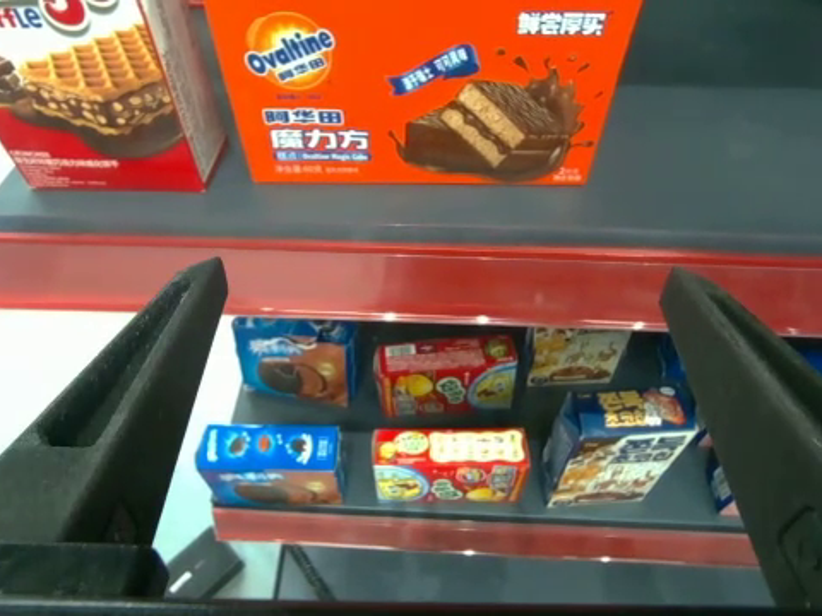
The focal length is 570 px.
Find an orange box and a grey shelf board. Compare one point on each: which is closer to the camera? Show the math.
Orange box: pixel (416, 91), depth ≈ 24.6 cm
Grey shelf board: pixel (773, 153), depth ≈ 30.9 cm
Compare the depths: 24.6 < 30.9
Answer: orange box
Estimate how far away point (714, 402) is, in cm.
10.7
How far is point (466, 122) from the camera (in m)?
0.256
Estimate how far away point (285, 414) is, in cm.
60.2
